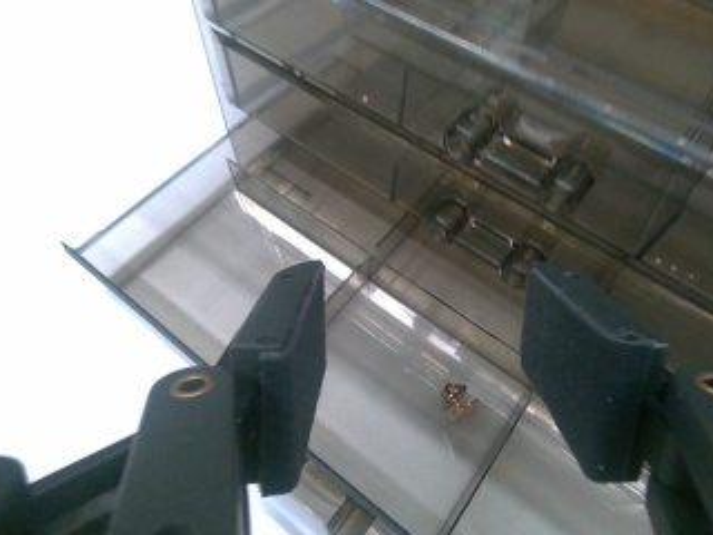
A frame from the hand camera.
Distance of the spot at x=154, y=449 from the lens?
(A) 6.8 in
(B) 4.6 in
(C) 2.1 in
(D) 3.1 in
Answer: C
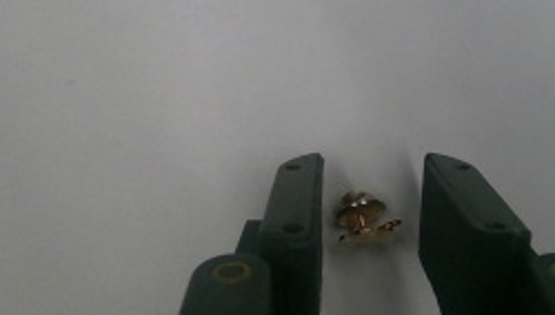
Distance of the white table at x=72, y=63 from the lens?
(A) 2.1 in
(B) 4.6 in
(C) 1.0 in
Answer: B
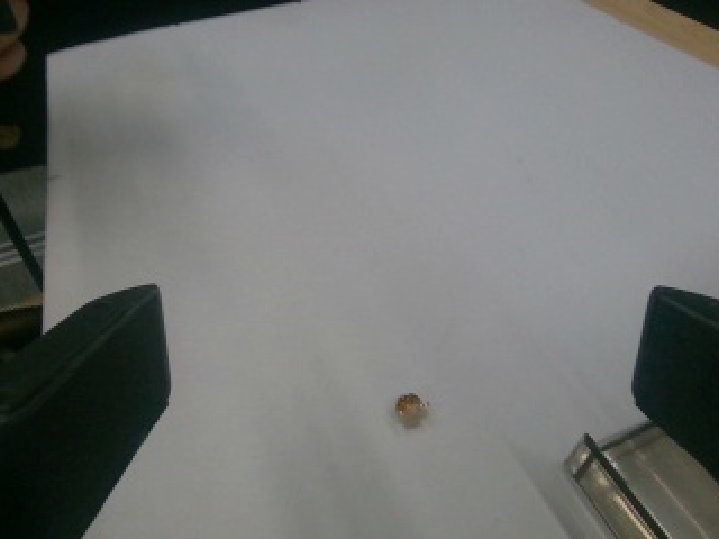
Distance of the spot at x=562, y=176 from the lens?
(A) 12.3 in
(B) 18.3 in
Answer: A
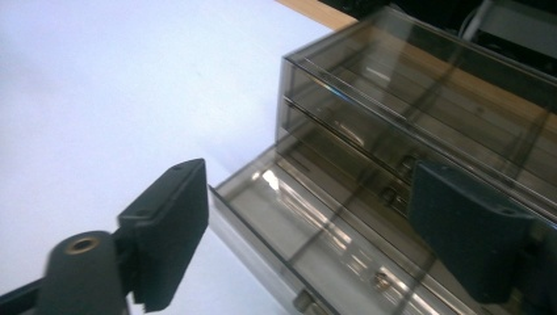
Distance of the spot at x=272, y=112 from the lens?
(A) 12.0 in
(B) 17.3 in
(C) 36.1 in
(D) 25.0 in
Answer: A
